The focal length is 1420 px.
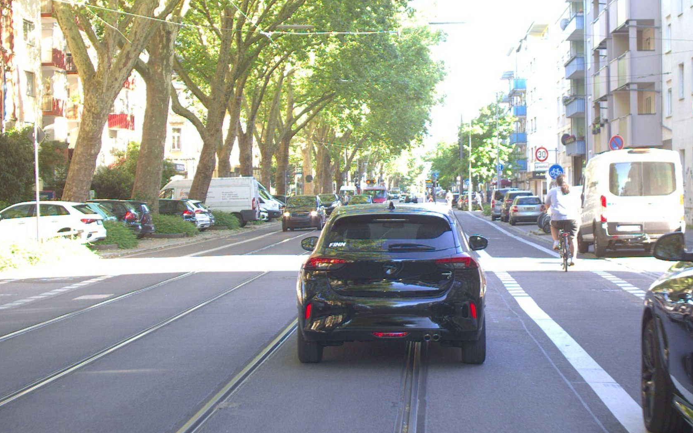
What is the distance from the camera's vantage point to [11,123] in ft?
208

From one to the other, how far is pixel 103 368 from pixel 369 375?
2.48 metres

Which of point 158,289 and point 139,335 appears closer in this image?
point 139,335

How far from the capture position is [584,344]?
14.8 meters

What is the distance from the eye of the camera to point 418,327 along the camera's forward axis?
39.1 ft

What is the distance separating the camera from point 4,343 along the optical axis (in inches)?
591

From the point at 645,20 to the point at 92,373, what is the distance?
53.7m

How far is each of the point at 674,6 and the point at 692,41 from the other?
5.48 metres

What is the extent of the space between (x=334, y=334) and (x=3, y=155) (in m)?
51.8

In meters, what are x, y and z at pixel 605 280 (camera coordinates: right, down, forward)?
(4.50, 1.11, 24.74)

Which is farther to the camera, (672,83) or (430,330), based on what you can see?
(672,83)

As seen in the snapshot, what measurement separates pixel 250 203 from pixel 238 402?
58684 mm

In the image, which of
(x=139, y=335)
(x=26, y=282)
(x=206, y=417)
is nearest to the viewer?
(x=206, y=417)

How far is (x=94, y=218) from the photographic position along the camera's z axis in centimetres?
3878

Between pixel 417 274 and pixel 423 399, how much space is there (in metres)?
1.51

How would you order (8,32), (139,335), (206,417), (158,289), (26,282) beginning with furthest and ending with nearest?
(8,32) → (26,282) → (158,289) → (139,335) → (206,417)

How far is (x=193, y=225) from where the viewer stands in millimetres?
54048

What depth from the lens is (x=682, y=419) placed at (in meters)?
8.91

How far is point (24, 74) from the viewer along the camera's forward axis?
7466cm

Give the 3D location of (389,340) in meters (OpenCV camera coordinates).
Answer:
(0.36, 1.02, 11.77)

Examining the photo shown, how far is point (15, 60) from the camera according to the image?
235 ft

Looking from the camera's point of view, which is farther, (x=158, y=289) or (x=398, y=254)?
(x=158, y=289)

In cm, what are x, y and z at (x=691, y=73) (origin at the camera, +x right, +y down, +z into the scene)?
(1403, -575, 5766)
